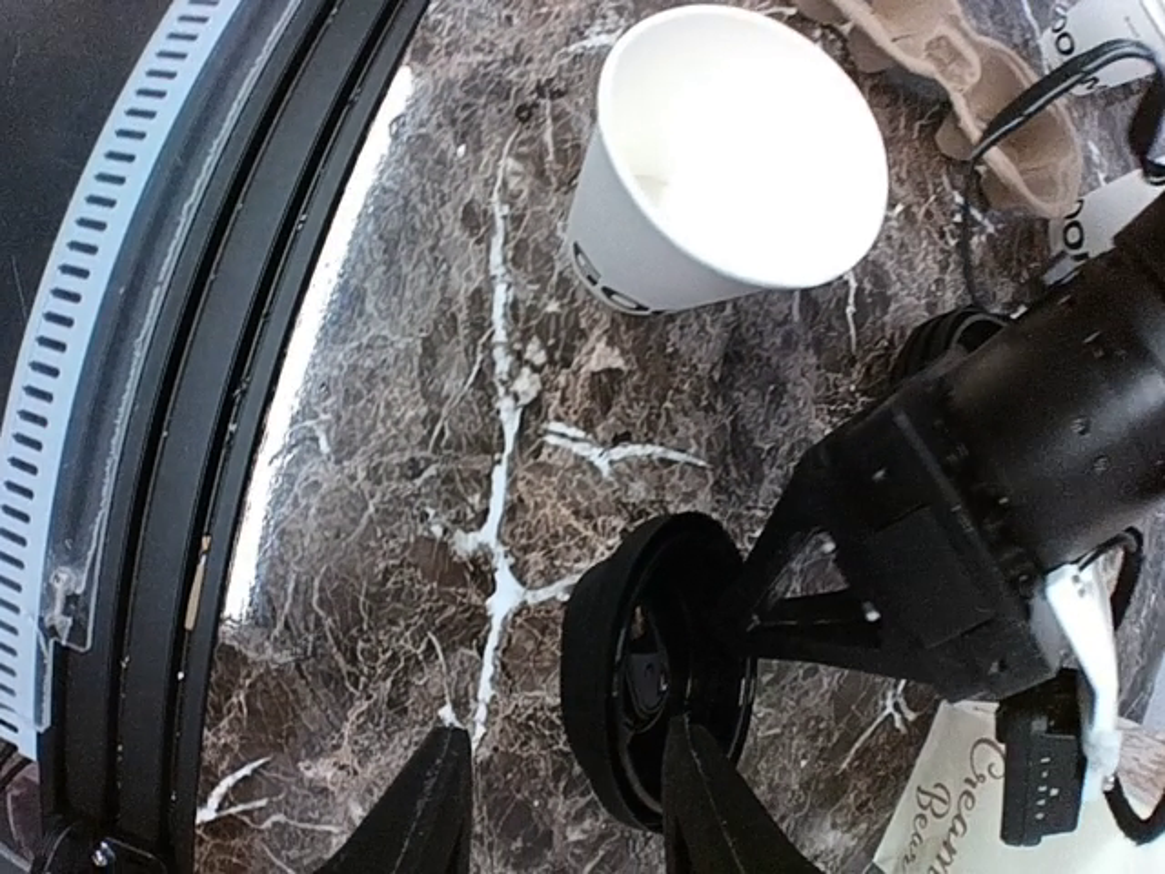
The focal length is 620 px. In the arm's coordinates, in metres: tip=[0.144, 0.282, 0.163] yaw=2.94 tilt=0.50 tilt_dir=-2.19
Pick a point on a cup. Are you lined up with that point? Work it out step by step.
Cup: at (718, 226)
Spot straight below the gripper: (483, 574)
Offset right in the picture ≈ 0.050 m
Offset up in the picture ≈ 0.107 m
Picture right, in the arm's axes = (cos(yaw), sin(yaw)) = (cos(2.94), sin(2.94)) = (-0.980, 0.200)
Picture up, in the arm's axes = (-sin(yaw), cos(yaw)) = (-0.200, -0.980)
Move = offset right × picture right + offset up × picture up = 0.050 × (-0.980, 0.200) + 0.107 × (-0.200, -0.980) = (-0.070, -0.095) m
Target = tip + move = (0.144, 0.282) + (-0.070, -0.095) = (0.074, 0.187) m
Distance to move = √((-0.070)² + (-0.095)²) = 0.118 m
Lined up (within 0.02 m)? 0.118 ≥ 0.02, so no
